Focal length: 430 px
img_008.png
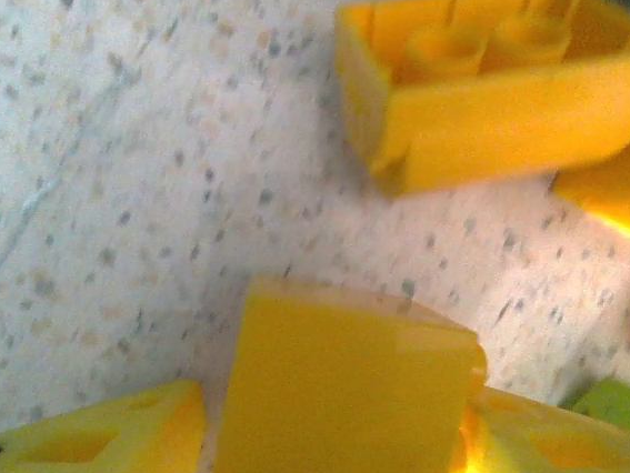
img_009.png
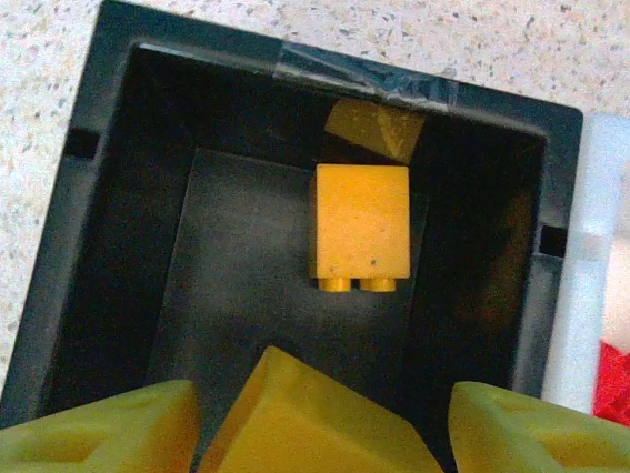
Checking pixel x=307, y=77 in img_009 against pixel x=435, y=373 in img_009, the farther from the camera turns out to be pixel x=435, y=373 in img_009.
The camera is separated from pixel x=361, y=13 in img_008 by 79mm.
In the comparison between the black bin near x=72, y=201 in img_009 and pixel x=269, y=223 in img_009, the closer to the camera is the black bin near x=72, y=201 in img_009.
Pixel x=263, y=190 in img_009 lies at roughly 173mm from the camera.
